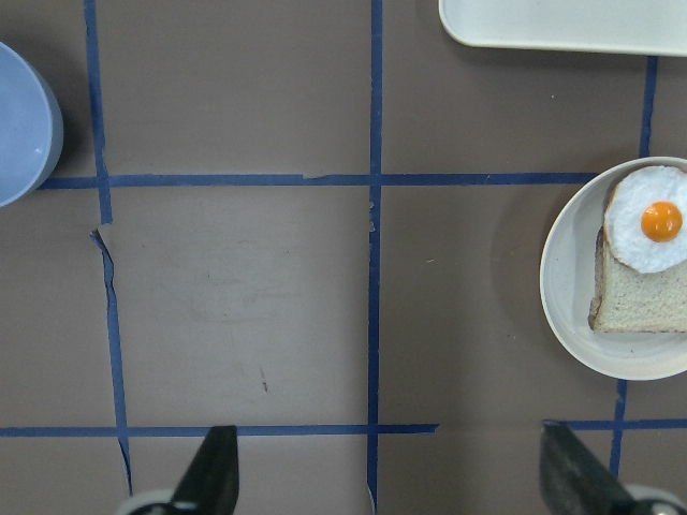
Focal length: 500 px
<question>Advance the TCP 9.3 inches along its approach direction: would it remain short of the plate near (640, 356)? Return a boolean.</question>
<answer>true</answer>
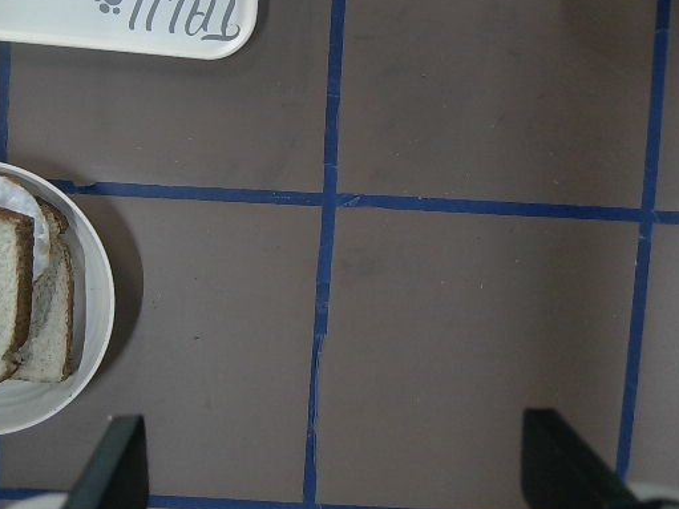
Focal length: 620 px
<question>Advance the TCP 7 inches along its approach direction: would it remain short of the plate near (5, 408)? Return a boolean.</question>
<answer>true</answer>
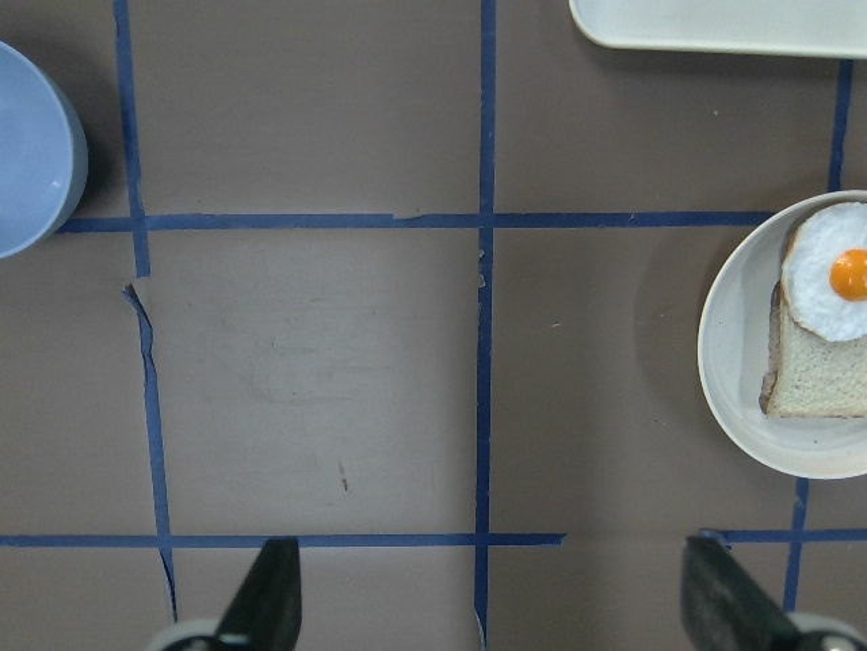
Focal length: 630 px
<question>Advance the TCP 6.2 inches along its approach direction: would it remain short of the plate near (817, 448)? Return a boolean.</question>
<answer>true</answer>
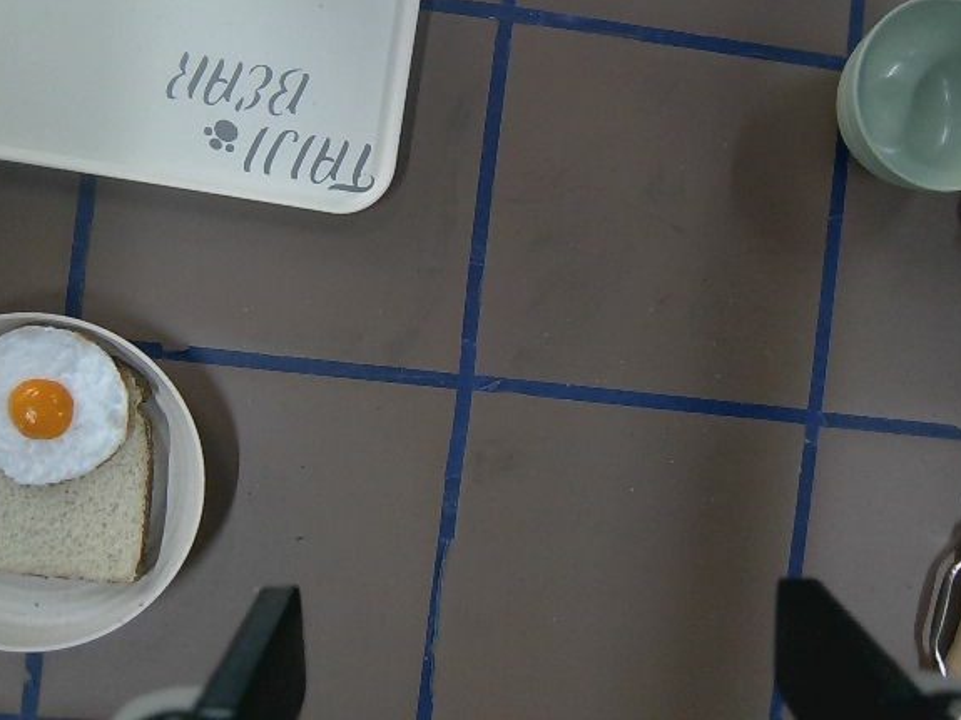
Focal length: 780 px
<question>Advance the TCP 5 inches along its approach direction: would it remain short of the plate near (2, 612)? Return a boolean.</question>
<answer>true</answer>
